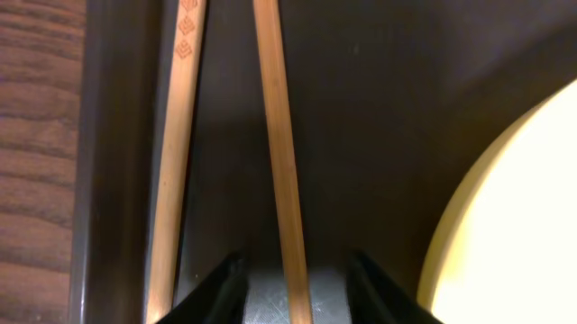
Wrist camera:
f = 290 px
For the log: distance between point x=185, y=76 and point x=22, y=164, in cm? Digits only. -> 6.2
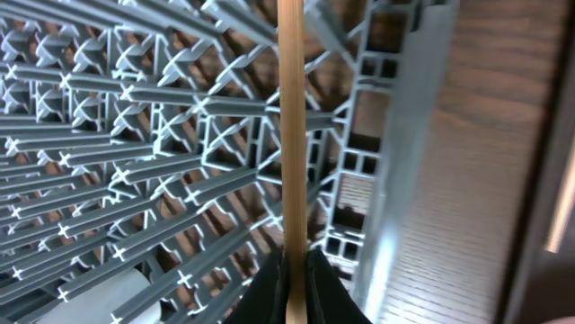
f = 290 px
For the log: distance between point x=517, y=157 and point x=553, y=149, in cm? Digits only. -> 1.9
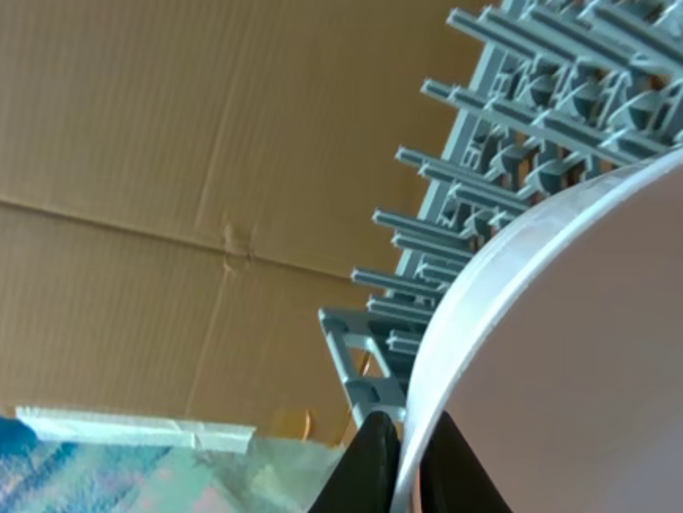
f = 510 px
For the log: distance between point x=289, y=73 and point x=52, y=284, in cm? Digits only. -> 28.5
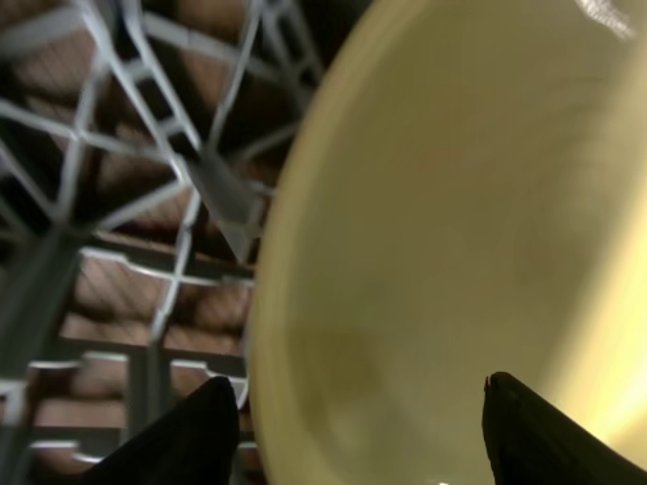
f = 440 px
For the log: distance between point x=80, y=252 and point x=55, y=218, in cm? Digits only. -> 1.2
